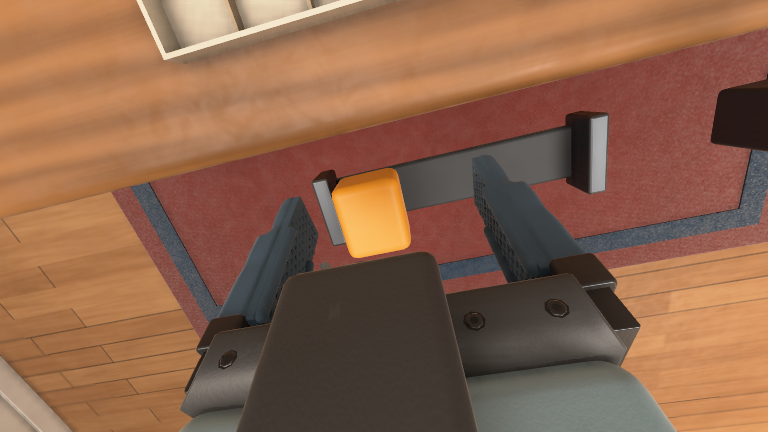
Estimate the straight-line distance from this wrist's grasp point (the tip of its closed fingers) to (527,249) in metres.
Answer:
0.08

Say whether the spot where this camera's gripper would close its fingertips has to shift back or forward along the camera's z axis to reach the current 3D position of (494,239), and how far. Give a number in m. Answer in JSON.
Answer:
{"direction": "back", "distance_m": 0.030}

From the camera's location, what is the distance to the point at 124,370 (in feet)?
5.05

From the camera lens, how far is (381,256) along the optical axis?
120.7 cm

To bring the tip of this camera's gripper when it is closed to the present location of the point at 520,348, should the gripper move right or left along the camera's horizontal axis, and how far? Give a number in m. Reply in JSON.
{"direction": "right", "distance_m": 0.025}

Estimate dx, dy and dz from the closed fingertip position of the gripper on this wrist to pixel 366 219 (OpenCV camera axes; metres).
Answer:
(-0.017, 0.012, 0.074)

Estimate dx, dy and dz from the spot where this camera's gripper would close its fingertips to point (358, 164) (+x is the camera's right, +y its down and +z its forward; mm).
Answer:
(-96, -180, 908)

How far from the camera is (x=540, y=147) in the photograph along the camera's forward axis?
27.5 cm

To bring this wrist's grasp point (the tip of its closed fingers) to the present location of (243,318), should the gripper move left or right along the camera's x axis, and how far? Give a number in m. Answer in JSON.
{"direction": "left", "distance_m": 0.048}

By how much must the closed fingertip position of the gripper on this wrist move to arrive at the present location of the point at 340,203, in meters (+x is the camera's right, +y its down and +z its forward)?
(-0.037, -0.001, 0.070)

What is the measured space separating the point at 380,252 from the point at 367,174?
67 mm

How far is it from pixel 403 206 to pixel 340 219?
5.2 centimetres

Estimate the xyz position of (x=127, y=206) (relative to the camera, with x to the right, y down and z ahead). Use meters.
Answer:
(-1.025, -0.038, 1.160)

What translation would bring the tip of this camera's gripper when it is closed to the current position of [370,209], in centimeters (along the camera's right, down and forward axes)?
(-1.3, 0.4, 7.1)

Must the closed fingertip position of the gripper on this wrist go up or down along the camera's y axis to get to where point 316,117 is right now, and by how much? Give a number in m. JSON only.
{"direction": "up", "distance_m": 0.087}

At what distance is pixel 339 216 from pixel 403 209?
5.2cm

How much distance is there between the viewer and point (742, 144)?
25.1 cm

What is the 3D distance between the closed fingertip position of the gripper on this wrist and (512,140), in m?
0.18

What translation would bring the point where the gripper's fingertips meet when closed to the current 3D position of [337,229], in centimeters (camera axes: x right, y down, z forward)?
(-4.8, 2.2, 12.5)

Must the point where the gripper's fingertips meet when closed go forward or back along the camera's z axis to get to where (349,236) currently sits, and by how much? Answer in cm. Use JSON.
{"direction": "forward", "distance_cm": 8.1}
